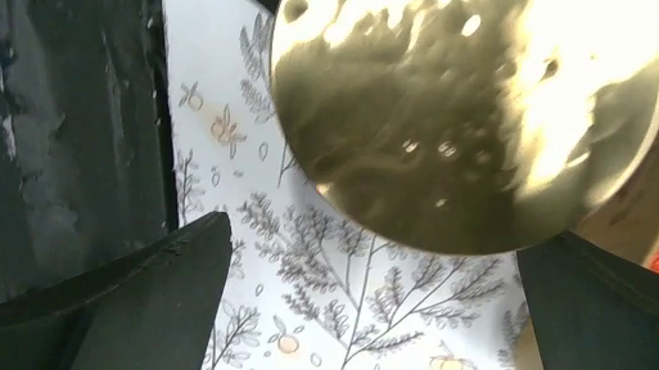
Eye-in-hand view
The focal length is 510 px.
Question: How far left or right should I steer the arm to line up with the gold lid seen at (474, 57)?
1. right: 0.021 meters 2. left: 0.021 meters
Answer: 1. right: 0.021 meters

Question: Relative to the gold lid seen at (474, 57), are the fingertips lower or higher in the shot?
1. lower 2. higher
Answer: 1. lower

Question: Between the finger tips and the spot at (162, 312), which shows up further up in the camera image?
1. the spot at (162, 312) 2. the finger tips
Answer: 2. the finger tips

